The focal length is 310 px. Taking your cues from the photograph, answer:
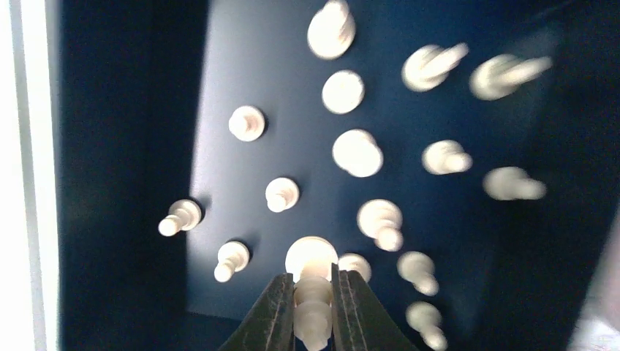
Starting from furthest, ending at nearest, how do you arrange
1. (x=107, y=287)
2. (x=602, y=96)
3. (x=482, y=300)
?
(x=482, y=300), (x=107, y=287), (x=602, y=96)

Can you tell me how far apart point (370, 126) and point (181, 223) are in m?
0.101

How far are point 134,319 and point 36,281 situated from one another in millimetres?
72

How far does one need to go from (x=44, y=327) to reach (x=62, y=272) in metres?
0.107

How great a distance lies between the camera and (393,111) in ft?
0.490

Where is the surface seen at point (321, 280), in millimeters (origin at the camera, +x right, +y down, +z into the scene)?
(3, 27, 83)

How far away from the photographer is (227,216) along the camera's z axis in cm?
16.2

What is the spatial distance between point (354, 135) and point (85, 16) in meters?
0.110

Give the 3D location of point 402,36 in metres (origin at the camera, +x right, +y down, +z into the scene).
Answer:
(0.042, -0.065, 0.143)

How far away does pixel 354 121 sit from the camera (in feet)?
0.496

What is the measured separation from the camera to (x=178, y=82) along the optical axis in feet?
0.493

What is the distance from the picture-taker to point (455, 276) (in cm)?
16.3

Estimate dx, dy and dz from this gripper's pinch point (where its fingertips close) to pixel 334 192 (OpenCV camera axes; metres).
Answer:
(0.010, -0.027, 0.063)

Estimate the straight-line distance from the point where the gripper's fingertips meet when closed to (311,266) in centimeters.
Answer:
1.1

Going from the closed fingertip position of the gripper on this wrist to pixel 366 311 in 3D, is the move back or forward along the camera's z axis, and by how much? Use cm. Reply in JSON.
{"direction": "back", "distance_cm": 3.1}

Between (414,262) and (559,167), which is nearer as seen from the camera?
(559,167)

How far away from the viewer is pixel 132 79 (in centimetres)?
13.7

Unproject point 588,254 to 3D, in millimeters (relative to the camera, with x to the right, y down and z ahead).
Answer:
(96, 26, 107)

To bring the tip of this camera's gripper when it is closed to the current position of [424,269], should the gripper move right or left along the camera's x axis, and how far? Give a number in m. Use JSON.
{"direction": "right", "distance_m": 0.054}

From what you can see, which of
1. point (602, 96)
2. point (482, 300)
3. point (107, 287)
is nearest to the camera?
point (602, 96)

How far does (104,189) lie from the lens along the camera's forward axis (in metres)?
0.129

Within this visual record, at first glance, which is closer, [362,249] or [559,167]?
[559,167]

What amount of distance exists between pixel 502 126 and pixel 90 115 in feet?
0.575

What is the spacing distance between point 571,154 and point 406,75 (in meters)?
0.073

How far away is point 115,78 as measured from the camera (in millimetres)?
125

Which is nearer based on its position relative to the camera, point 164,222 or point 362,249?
point 164,222

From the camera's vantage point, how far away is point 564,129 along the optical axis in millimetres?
128
